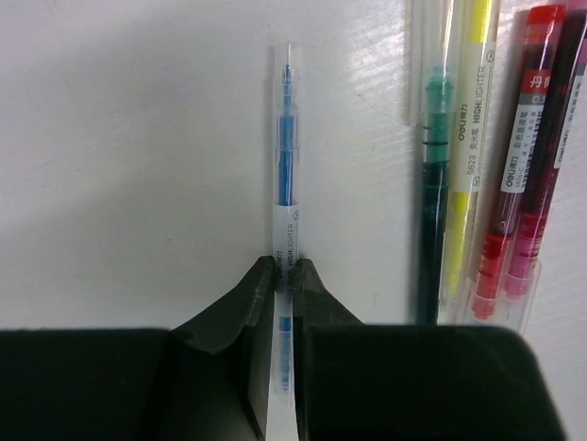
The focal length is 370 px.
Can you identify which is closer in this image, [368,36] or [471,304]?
[368,36]

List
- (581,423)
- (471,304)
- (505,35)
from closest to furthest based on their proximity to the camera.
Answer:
(505,35) < (471,304) < (581,423)

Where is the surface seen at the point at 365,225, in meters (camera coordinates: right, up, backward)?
(0.028, -0.002, -0.143)

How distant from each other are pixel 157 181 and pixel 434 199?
104 mm

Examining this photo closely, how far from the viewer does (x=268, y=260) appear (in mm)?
141

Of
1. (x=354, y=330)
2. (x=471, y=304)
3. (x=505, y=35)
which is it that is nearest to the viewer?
(x=354, y=330)

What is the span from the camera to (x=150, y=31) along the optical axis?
0.123 meters

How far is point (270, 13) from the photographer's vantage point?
0.118m

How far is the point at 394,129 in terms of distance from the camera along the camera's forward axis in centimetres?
12.9

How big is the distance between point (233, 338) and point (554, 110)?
123mm

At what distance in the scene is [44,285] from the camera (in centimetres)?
16.3

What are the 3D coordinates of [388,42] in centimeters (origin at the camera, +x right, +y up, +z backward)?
(3.1, 5.8, -11.9)

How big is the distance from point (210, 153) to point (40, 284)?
3.98 inches

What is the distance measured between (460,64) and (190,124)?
0.309 ft

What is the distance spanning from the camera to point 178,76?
127 millimetres

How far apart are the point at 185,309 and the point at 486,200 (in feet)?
0.431

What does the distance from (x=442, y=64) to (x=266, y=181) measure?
0.072m

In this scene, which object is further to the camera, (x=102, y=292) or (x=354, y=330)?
(x=102, y=292)

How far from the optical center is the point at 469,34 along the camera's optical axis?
115 millimetres

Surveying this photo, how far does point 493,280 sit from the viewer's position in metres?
0.143

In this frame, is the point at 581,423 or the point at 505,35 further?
the point at 581,423

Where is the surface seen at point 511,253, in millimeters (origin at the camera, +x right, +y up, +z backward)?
(84, -13, -139)

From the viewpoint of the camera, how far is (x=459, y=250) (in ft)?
0.458
